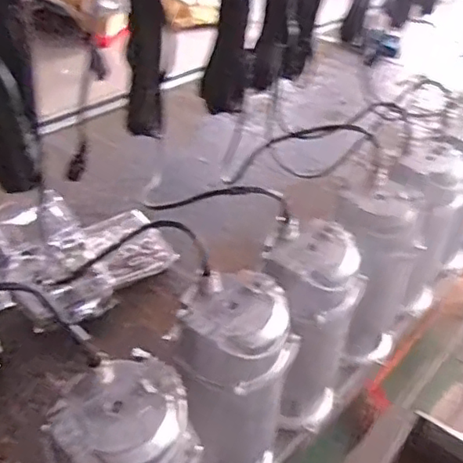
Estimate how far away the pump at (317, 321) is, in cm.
81.3
